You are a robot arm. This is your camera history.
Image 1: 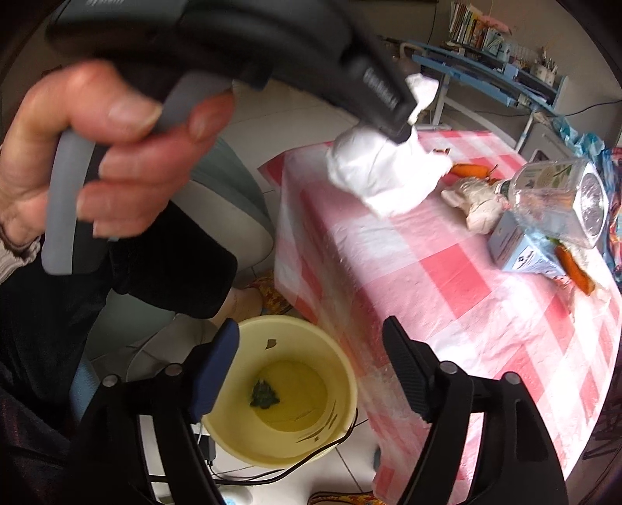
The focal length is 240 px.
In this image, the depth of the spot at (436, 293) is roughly 6 in.
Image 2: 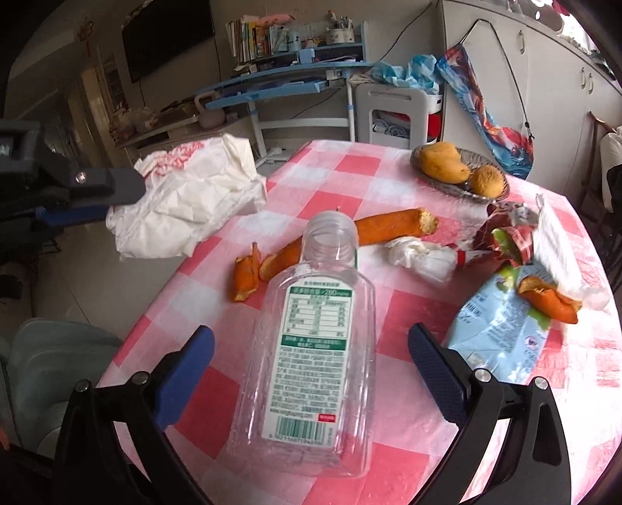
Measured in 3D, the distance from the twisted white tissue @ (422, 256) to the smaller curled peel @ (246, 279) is 5 in.
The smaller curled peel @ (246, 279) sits 7 in from the camera.
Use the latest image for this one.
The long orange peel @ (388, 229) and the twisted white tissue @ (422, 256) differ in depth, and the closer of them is the twisted white tissue.
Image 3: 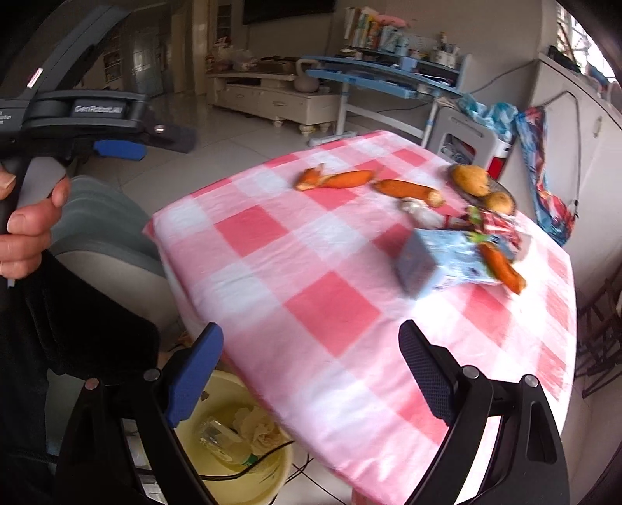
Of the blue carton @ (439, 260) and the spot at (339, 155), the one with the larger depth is the spot at (339, 155).
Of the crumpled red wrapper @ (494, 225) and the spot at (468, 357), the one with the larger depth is the crumpled red wrapper @ (494, 225).
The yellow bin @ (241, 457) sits 12 in from the camera.
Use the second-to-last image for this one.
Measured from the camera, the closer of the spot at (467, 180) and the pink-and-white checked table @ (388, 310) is the pink-and-white checked table @ (388, 310).
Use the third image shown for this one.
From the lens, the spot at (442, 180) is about 14 in away.
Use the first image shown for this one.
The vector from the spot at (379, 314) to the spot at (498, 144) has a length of 19 in.
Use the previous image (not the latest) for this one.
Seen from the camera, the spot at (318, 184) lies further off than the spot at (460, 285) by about 5 in.
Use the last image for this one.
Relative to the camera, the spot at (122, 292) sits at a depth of 13 in.
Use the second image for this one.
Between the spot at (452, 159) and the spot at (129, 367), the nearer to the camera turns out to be the spot at (129, 367).
